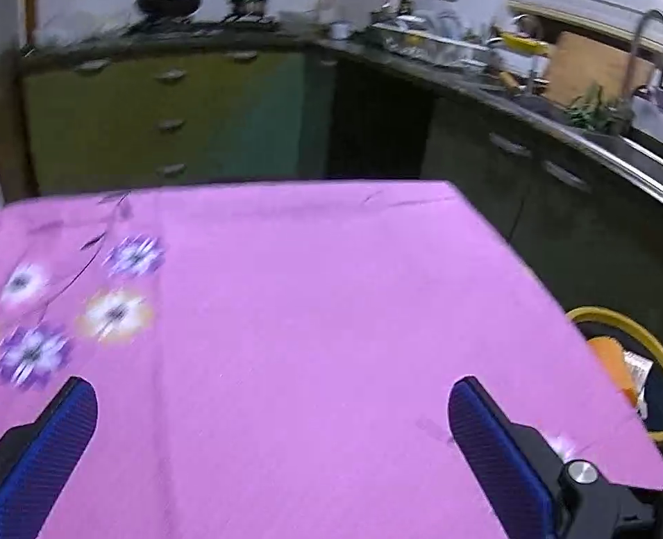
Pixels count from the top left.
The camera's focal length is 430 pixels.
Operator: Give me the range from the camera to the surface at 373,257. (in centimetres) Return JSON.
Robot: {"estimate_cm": 47.0}
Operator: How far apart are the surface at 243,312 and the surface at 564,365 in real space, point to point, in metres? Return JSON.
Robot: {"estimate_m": 0.317}
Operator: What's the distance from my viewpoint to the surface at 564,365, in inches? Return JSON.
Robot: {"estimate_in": 14.7}
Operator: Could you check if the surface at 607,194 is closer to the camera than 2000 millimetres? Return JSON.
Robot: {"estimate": true}
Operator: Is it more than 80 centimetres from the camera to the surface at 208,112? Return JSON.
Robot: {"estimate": true}
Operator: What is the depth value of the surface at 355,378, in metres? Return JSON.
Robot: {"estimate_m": 0.332}
